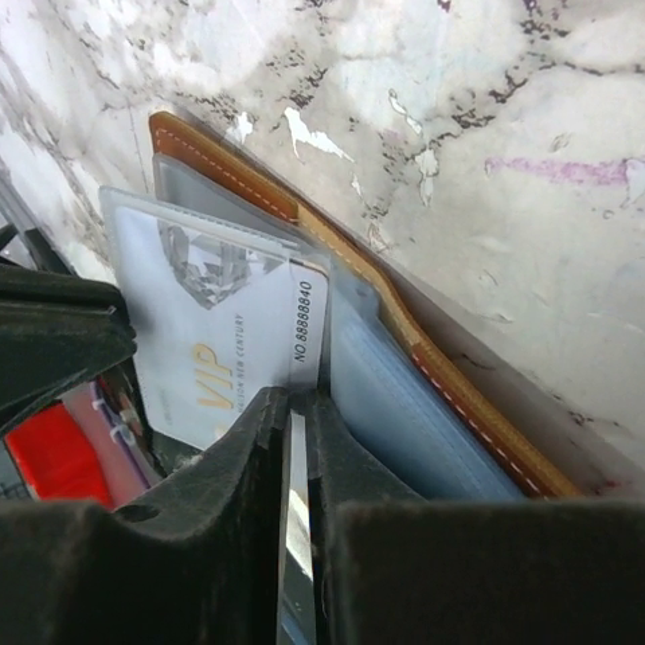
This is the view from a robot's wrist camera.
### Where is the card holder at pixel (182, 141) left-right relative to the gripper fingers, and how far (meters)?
0.031 meters to the left

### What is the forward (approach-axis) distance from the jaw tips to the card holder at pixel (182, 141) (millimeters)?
Roughly 55 millimeters

